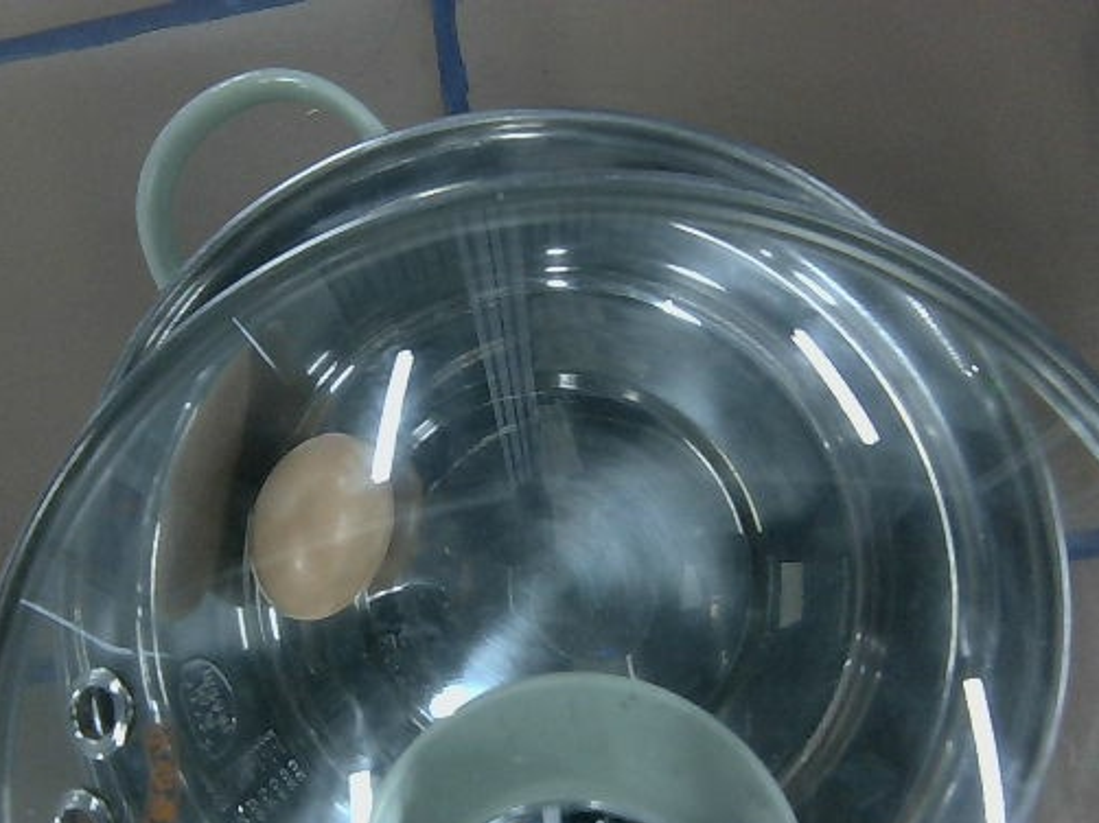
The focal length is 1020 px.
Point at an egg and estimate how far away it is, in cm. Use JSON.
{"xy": [322, 515], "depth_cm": 25.7}
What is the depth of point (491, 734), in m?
0.161
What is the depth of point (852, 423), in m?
0.236
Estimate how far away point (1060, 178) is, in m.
0.345
